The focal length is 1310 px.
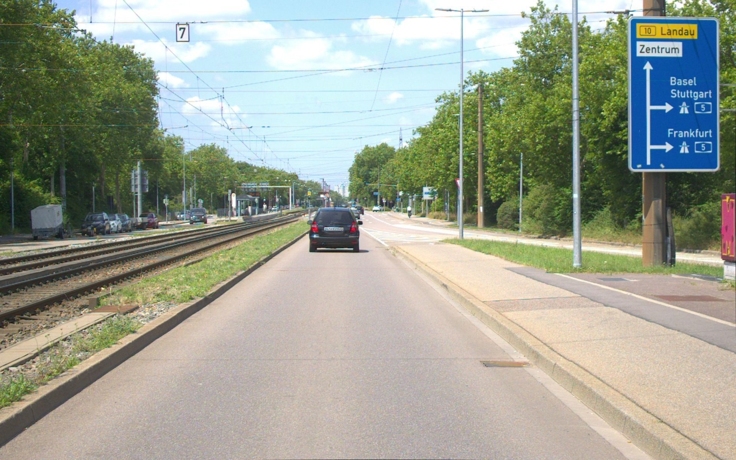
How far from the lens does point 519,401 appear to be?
410 inches

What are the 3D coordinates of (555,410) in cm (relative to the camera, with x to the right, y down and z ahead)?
(144, 139, 991)

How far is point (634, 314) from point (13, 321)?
8.01 m

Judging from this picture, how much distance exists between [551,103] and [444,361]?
61.8 m

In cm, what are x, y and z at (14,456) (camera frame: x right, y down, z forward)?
(-211, 138, 790)

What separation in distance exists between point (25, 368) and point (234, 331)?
4791mm

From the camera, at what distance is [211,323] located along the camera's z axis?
1721cm

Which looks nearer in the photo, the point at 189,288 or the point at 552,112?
the point at 189,288

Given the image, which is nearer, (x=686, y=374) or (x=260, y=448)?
(x=260, y=448)

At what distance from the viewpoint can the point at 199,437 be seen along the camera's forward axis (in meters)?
8.68

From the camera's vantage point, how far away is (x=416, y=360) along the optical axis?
515 inches

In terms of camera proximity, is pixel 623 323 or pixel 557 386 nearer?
pixel 557 386

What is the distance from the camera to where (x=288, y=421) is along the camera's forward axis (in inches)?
367

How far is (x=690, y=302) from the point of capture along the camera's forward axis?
17.7 meters

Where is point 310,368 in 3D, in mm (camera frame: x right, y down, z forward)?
(-518, 1348, 12431)

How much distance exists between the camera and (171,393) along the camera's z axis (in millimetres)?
10624

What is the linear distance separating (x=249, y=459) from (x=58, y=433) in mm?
1495

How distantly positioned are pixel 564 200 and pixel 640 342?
66.3m

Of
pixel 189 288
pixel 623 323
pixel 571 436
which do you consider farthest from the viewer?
pixel 189 288

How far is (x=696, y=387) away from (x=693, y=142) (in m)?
20.1

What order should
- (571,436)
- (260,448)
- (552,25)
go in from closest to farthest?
(260,448)
(571,436)
(552,25)

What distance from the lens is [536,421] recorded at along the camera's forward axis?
9.54 m

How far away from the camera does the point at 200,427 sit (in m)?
9.03
